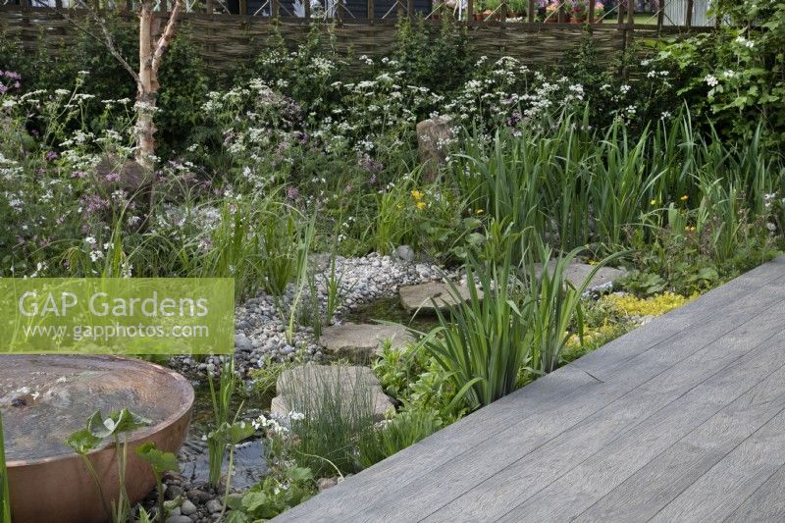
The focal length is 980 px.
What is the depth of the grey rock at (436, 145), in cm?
599.6
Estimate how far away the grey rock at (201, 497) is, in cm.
284.0
